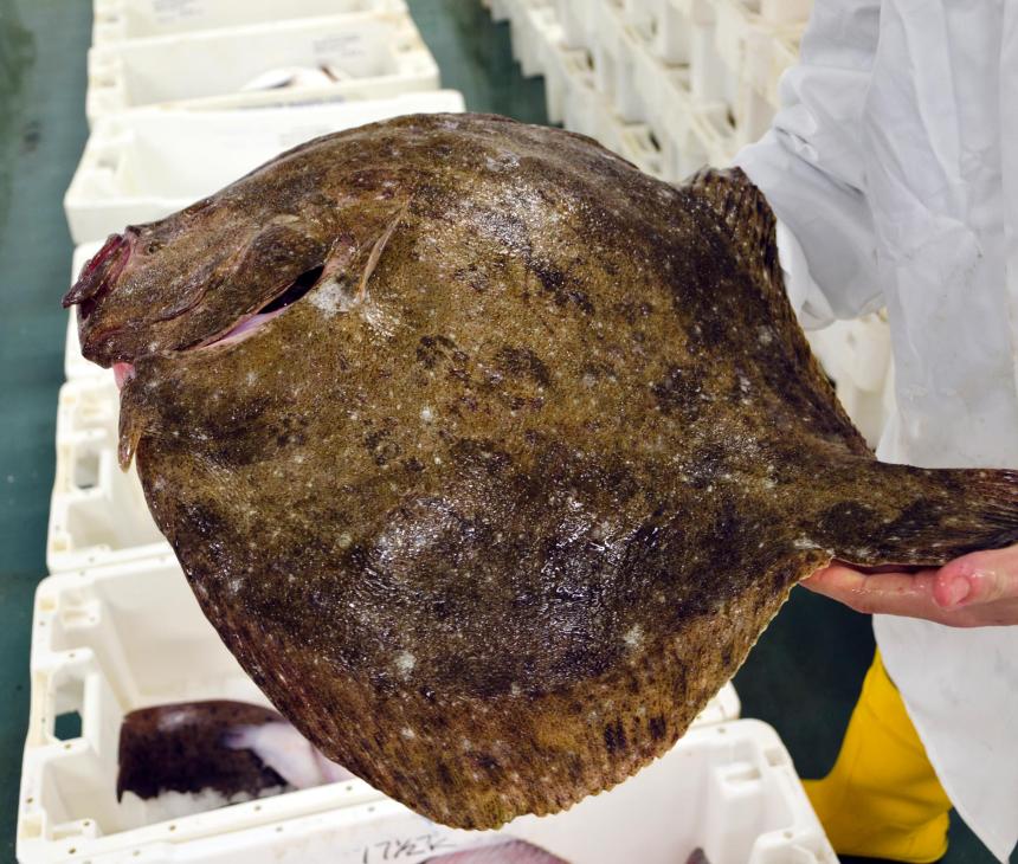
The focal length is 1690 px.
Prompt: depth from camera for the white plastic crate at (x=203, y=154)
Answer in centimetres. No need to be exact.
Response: Approximately 192 centimetres.

